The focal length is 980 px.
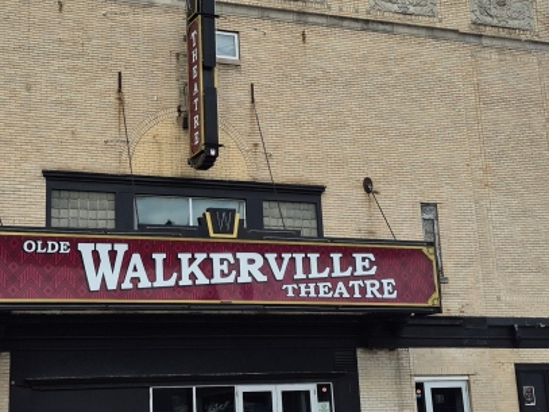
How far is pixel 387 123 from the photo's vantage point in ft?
75.2

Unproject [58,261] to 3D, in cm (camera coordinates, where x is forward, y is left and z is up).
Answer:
(1689, 377, -97)

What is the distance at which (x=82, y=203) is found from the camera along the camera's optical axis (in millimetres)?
19589

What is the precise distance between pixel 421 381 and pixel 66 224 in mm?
8480

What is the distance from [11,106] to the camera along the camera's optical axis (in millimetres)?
19192

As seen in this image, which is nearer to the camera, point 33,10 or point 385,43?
point 33,10

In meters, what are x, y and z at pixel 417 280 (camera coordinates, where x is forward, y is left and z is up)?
(20.22, -2.86, -1.49)

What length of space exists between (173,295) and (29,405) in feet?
11.4

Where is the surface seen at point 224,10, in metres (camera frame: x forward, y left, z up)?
(21.71, 1.12, 4.37)

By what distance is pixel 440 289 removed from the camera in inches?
835

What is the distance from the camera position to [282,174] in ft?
70.5

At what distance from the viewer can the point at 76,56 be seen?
2005 cm

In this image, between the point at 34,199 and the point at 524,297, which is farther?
the point at 524,297

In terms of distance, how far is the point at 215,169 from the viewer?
68.3 ft

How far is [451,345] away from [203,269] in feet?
22.9

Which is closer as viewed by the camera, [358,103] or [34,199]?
[34,199]

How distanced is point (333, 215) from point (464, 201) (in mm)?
3471

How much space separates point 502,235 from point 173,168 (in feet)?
27.0

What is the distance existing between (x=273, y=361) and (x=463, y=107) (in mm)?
8093

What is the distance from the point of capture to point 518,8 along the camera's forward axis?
25.5 meters

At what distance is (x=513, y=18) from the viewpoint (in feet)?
83.0
